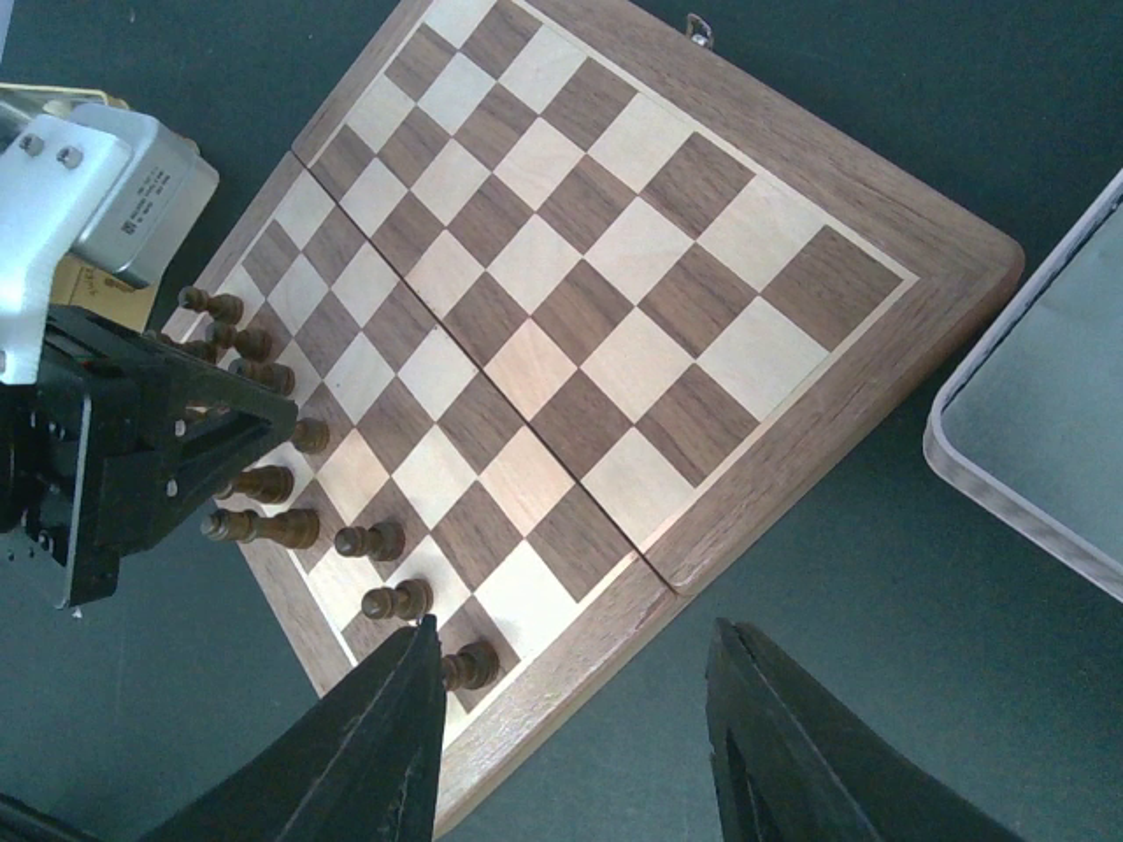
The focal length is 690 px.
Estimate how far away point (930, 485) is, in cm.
21.3
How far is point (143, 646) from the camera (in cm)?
36.9
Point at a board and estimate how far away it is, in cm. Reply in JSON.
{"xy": [583, 323], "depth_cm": 25.1}
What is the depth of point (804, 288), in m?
0.217
